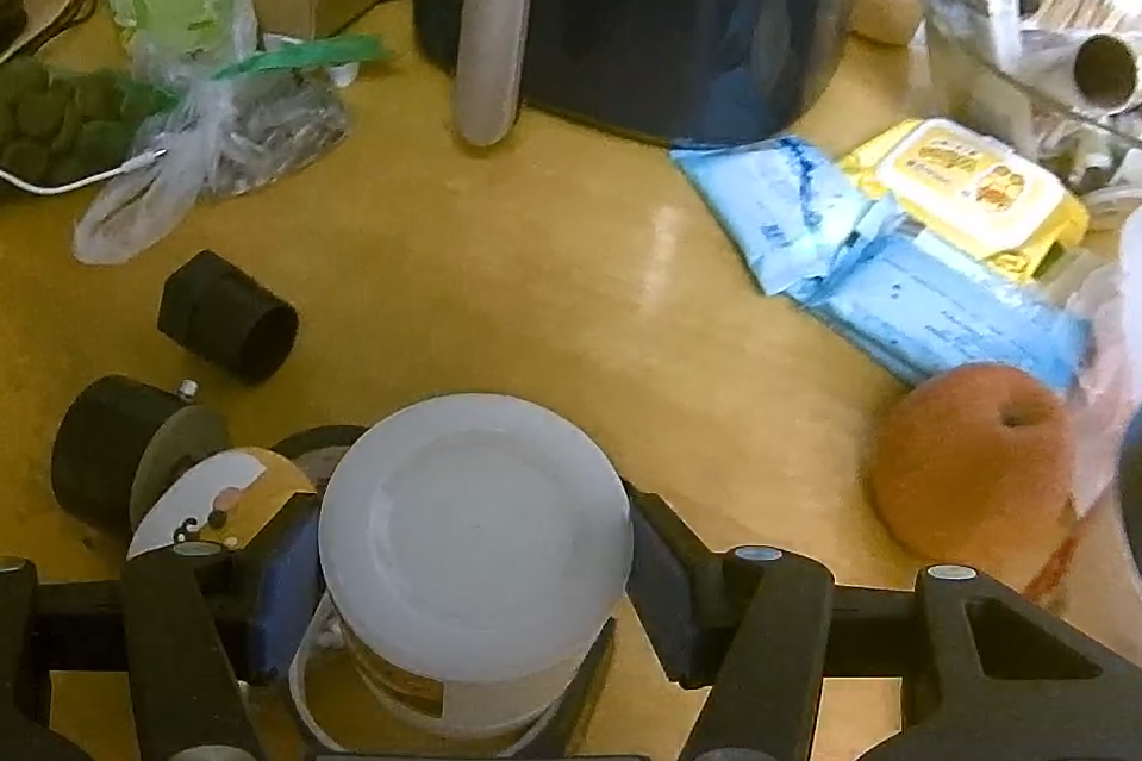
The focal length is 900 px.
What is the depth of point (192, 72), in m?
0.508
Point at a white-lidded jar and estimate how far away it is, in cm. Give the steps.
Pixel: (475, 543)
Opposite edges: (331, 475), (598, 636)
Size in pixels = sqrt((598 - 331)**2 + (636 - 475)**2) = 312 px
Real size ~ 4.8 cm
Distance from the camera = focal length * real size / size in pixels = 900 * 4.8 / 312 = 13.8 cm
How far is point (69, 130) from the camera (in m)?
0.462
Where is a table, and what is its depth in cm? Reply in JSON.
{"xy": [490, 282], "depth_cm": 42.1}
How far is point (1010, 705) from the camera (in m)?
0.059
